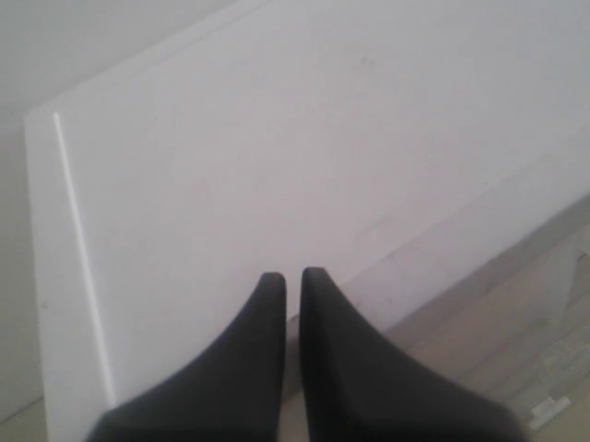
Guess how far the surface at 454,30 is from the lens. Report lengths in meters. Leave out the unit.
0.220
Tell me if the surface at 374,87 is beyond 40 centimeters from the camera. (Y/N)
N
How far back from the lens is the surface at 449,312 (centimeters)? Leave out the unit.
13.3
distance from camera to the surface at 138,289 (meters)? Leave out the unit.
0.166
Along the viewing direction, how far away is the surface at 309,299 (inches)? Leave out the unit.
3.8
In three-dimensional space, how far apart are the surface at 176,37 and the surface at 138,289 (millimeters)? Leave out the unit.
200
